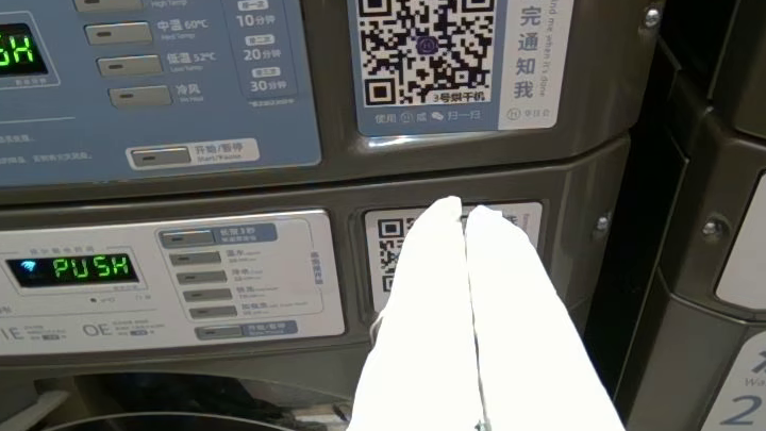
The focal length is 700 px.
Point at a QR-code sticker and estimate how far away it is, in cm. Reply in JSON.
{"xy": [425, 18], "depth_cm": 30.5}
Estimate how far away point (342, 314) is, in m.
0.433
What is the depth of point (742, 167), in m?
0.390
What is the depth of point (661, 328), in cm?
49.9
